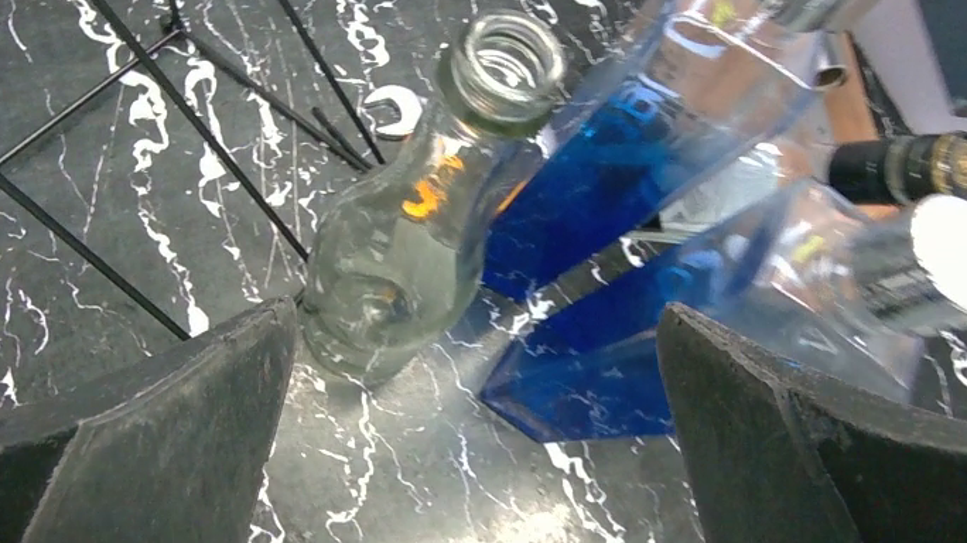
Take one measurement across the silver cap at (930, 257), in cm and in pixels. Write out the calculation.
Actual size: about 3.2 cm
Endpoints: (914, 207), (954, 328)
Size in pixels = sqrt((954 - 914)^2 + (328 - 207)^2) = 127 px
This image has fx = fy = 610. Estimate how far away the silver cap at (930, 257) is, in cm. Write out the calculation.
Depth = focal length * actual size / size in pixels = 610 * 3.2 / 127 = 15.4 cm
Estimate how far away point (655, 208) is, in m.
0.288
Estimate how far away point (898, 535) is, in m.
0.064
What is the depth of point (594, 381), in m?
0.288
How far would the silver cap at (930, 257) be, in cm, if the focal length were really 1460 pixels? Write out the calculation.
Depth = focal length * actual size / size in pixels = 1460 * 3.2 / 127 = 36.8 cm
